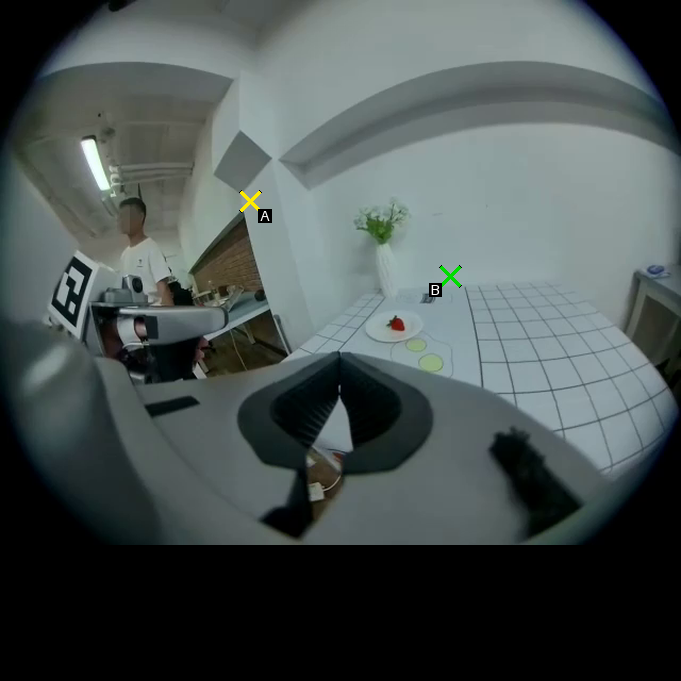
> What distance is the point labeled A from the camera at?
~0.826 m
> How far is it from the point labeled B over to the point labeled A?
~1.080 m
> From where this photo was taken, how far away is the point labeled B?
~0.551 m
